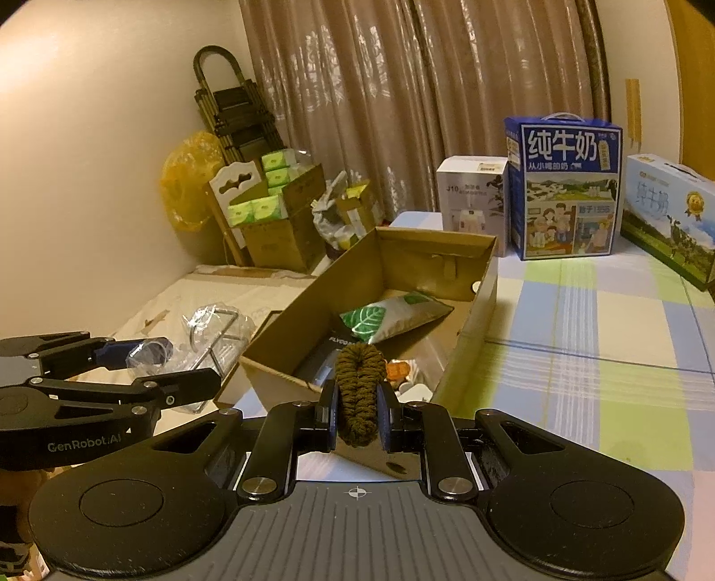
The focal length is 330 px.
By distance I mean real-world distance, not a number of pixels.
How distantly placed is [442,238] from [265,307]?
85.2cm

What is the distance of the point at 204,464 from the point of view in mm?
59

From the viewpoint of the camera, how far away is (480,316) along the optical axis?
1.297ft

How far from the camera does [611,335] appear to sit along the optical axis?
0.412m

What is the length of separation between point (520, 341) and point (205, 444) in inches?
18.96

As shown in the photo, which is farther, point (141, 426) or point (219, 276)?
point (219, 276)

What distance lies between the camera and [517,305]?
1.719ft

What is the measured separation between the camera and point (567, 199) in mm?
520

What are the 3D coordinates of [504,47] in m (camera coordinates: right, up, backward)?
(0.665, 1.188, -1.055)

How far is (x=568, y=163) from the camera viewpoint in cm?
47.7

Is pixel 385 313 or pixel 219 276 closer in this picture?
pixel 385 313

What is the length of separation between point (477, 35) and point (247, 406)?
1.648 m

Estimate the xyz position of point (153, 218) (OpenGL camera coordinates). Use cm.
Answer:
(-102.1, 45.2, -140.3)

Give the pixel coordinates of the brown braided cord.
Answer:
(358, 393)

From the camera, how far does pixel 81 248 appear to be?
110.6cm

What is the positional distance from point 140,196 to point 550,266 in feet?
5.521

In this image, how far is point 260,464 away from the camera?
0.209 ft
